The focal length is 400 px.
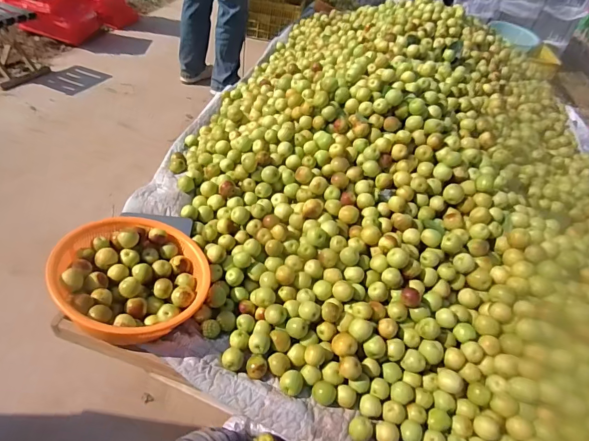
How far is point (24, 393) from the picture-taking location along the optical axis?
950 millimetres

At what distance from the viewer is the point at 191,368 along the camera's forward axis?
63.2cm

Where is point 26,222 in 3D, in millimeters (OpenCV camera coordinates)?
(-901, 6, 1264)

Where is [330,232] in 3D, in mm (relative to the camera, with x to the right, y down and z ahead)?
(71, 24, 819)

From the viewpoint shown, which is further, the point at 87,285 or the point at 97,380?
the point at 97,380

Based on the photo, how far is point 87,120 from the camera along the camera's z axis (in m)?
1.889

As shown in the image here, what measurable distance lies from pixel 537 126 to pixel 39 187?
178.5cm

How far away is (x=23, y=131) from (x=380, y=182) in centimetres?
169.9

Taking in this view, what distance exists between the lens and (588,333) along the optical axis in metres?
0.732

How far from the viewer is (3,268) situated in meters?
1.136

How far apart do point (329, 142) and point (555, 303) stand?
54.6 centimetres

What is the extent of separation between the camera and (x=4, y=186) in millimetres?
1412

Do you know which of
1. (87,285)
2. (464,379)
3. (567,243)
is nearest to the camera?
(87,285)

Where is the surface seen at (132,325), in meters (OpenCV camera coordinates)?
(-0.263, 0.170, 0.626)

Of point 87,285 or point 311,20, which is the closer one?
point 87,285

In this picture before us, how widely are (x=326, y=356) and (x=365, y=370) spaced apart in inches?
2.67

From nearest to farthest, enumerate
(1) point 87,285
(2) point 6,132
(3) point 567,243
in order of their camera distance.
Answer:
1. (1) point 87,285
2. (3) point 567,243
3. (2) point 6,132

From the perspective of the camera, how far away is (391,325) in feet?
2.332

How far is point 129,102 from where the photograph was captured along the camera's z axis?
6.777 feet

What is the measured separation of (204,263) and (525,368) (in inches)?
22.85

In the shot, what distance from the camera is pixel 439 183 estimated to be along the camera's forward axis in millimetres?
913

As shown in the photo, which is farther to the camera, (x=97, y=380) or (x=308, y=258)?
(x=97, y=380)

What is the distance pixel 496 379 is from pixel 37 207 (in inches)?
55.86
